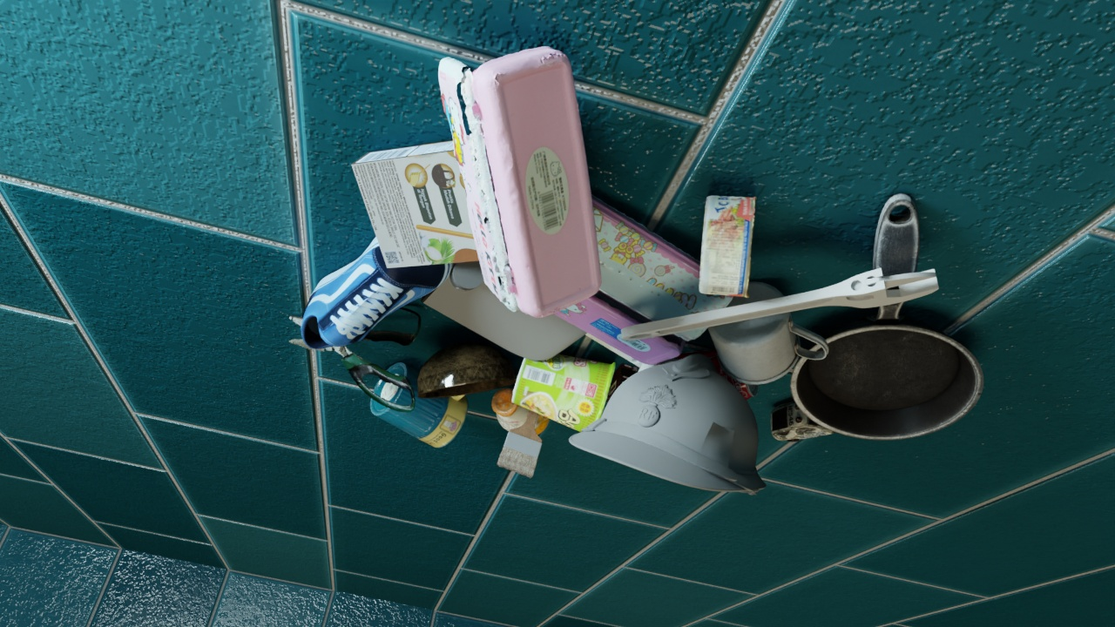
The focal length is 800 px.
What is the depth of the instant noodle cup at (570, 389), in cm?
97.0
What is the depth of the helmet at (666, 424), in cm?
80.5
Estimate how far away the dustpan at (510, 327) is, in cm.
89.0
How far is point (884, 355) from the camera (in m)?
0.763
